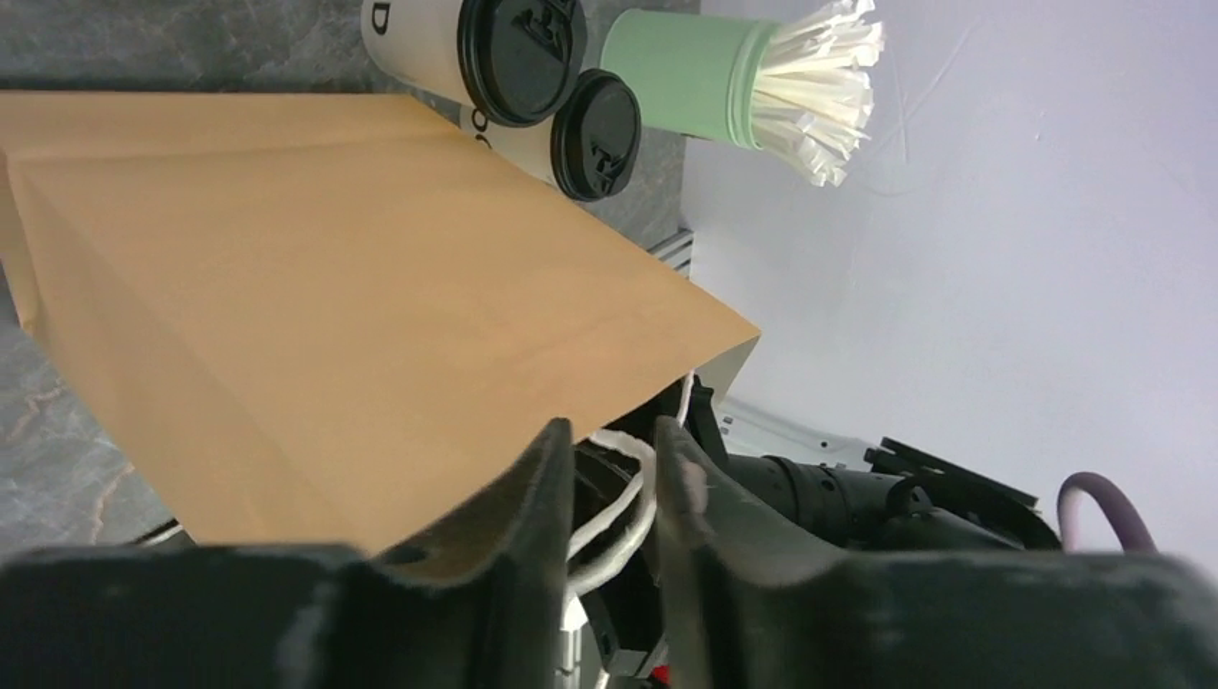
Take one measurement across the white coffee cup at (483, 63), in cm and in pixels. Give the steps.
Physical size ≈ 12.8 cm
Endpoints: (377, 63), (580, 63)
Size in the image = 580 − 377 = 203 px
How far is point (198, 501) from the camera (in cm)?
20.1
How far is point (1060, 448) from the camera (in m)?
0.721
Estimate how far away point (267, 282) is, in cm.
21.8
